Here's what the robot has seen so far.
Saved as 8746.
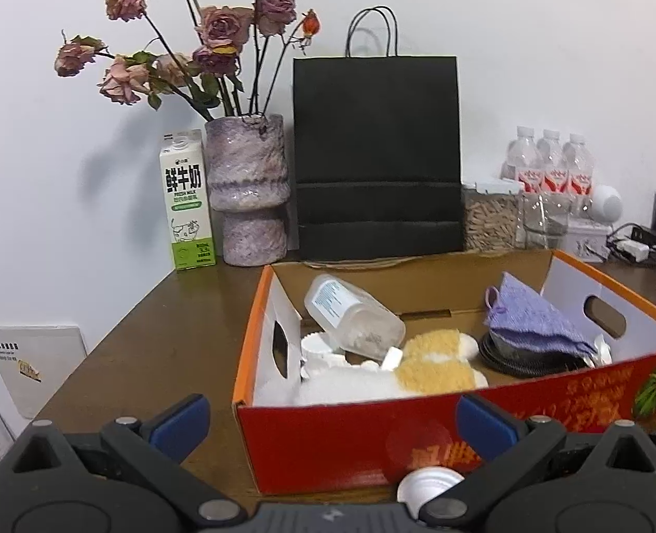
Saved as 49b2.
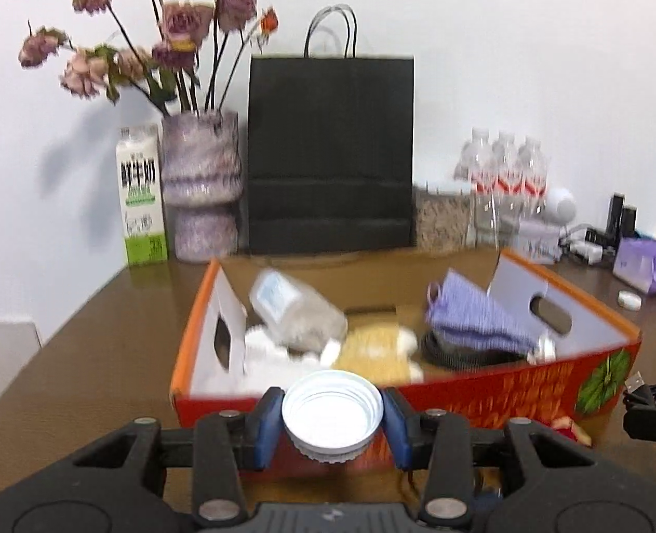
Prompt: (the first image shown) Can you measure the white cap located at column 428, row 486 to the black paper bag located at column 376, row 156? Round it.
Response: 50 centimetres.

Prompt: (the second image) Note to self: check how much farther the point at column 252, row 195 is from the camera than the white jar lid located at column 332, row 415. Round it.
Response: 48 centimetres.

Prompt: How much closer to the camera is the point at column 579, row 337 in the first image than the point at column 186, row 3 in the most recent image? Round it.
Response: 16 centimetres.

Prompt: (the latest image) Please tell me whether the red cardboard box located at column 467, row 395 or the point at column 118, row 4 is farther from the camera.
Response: The point at column 118, row 4.

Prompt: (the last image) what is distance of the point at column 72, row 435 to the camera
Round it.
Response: 23 centimetres.

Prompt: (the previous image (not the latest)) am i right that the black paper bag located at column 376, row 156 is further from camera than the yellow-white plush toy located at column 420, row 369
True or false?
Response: True.

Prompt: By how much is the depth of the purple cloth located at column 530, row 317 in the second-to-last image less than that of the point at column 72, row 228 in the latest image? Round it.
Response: 42 centimetres.

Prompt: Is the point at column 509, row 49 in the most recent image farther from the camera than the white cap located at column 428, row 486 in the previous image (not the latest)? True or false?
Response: True.

